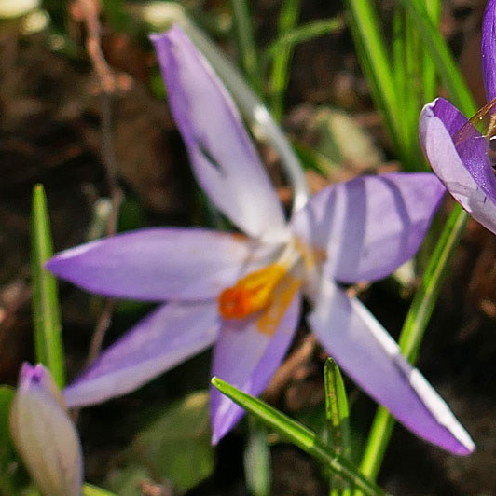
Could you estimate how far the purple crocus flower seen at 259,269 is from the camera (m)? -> 0.119 metres
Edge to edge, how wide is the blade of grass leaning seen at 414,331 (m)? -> 0.002 metres
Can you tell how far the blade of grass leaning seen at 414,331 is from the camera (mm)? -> 113 millimetres
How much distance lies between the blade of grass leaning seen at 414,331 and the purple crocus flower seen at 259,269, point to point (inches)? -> 0.6 inches
